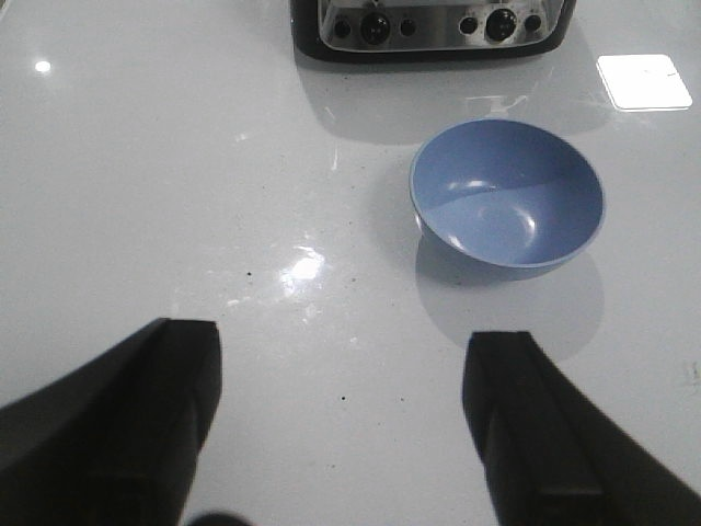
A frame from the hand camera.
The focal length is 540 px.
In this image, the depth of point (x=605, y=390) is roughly 13.8 inches.
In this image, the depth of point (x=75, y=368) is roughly 14.2 inches.
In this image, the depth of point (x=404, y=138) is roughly 18.8 inches.
